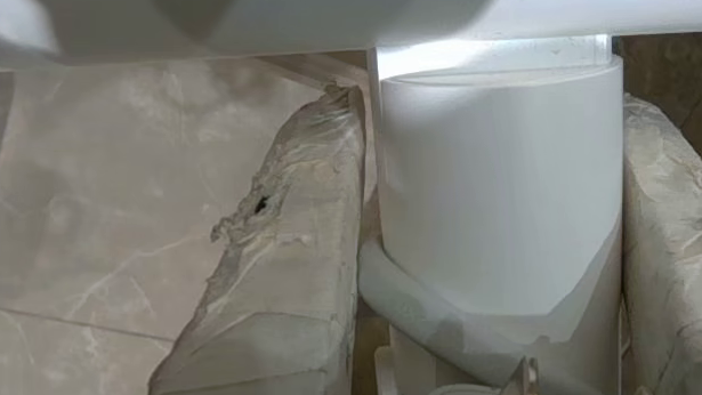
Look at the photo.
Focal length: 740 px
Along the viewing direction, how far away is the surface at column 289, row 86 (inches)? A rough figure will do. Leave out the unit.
26
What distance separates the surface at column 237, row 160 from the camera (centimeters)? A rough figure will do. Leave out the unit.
69
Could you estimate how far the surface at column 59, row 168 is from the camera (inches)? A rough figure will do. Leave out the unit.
26
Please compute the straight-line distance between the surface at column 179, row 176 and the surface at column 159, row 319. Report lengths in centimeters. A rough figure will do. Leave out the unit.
17
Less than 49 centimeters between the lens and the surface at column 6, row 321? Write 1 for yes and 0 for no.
0
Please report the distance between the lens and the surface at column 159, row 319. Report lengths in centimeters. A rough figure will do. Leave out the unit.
78
